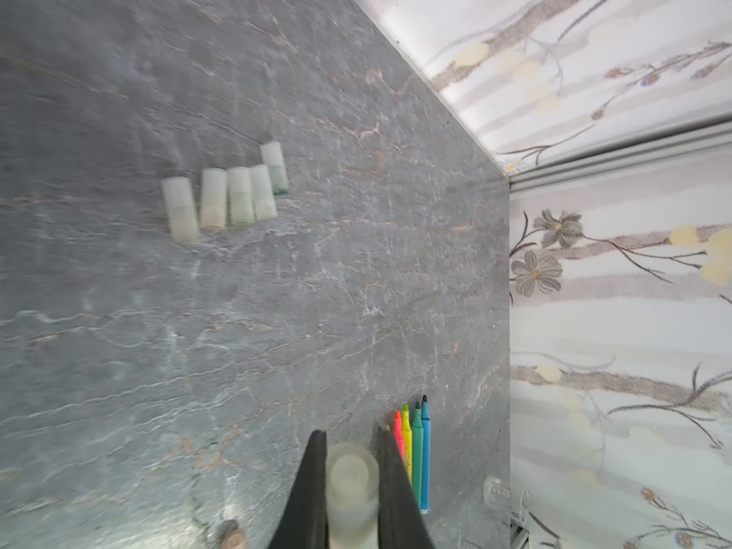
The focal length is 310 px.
> The spot at 388,194 vs the spot at 551,470: is the first one nearer the camera? Answer in JSON.
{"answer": true}
> If you measured straight from the spot at 300,247 to the spot at 307,127 with a ruler, what would you get? Measure in cm. Answer in JSON.
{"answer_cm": 10}
> How far are the spot at 609,524 and the spot at 388,194 from each other? Measure in cm. Answer in JSON.
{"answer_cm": 72}
